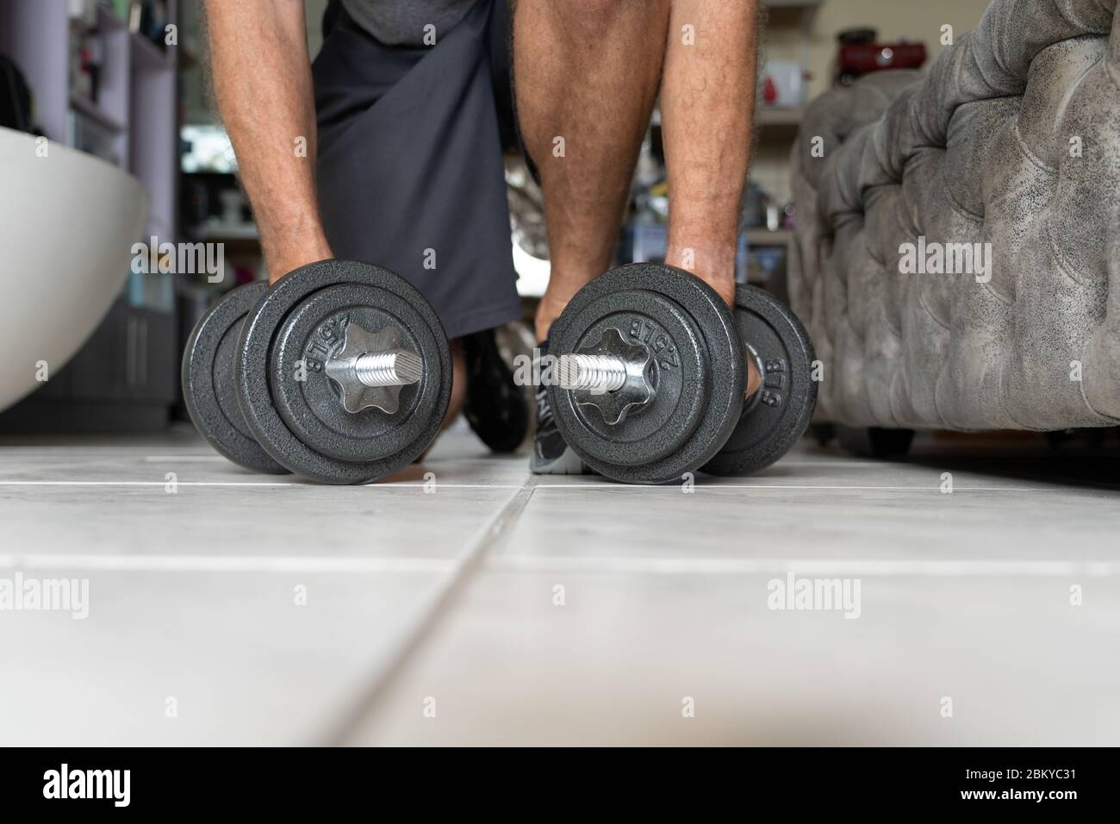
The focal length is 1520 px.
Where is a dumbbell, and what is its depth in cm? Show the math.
Location: (676, 376)
Edges: (553, 362), (816, 394)
Apparent size = √((816 - 553)² + (394 - 362)²) = 265 px
Real size ≈ 23.0 cm
Depth = focal length · real size / apparent size = 1520 · 23.0 / 265 = 131.9 cm
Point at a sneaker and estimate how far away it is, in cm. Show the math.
Location: (551, 440)
Edges: (540, 346), (559, 474)
Apparent size = √((559 - 540)² + (474 - 346)²) = 129 px
Real size ≈ 13.2 cm
Depth = focal length · real size / apparent size = 1520 · 13.2 / 129 = 155.5 cm
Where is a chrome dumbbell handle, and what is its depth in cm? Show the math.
Location: (373, 369)
Edges: (327, 375), (422, 364)
Apparent size = √((422 - 327)² + (375 - 364)²) = 96 px
Real size ≈ 8.1 cm
Depth = focal length · real size / apparent size = 1520 · 8.1 / 96 = 128.2 cm
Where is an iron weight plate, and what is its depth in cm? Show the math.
Location: (264, 370)
Edges: (279, 280), (402, 466)
Apparent size = √((402 - 279)² + (466 - 280)²) = 223 px
Real size ≈ 19.1 cm
Depth = focal length · real size / apparent size = 1520 · 19.1 / 223 = 130.2 cm
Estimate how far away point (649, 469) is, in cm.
134.1
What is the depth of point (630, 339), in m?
1.319
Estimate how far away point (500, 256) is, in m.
1.752
